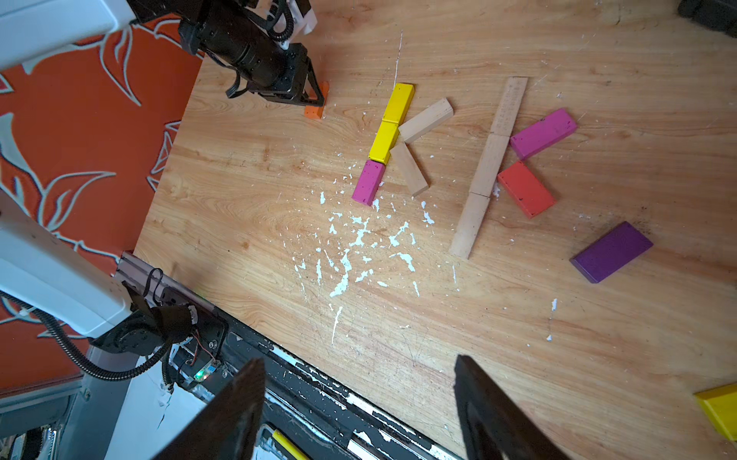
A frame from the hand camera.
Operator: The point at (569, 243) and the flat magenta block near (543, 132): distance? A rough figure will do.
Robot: Roughly 5in
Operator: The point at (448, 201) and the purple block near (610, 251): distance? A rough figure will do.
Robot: Roughly 7in
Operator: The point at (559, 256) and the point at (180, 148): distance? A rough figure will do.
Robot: Roughly 31in
